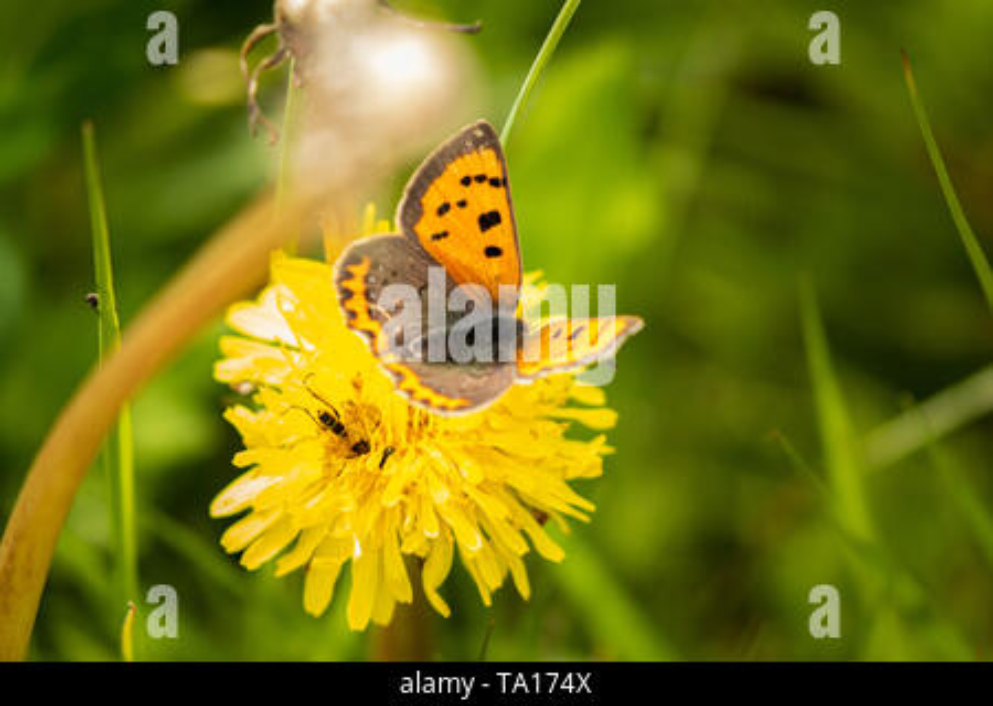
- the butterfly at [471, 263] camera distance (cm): 12.3
